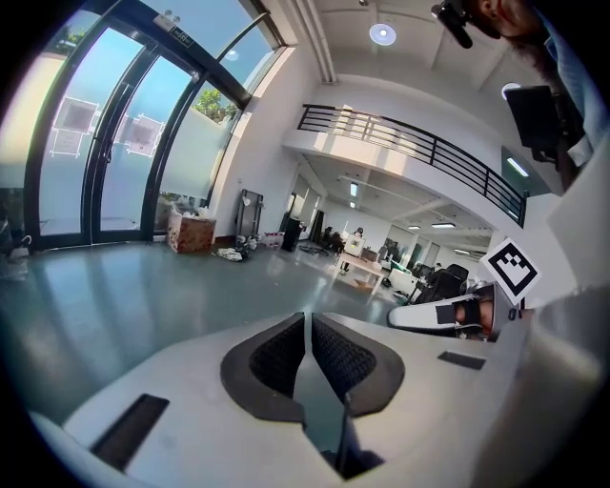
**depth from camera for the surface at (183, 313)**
862mm

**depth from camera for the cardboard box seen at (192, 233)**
1714mm

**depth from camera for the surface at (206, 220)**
1882mm

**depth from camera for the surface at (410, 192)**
3336mm

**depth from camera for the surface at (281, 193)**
3954mm

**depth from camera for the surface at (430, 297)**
1727mm

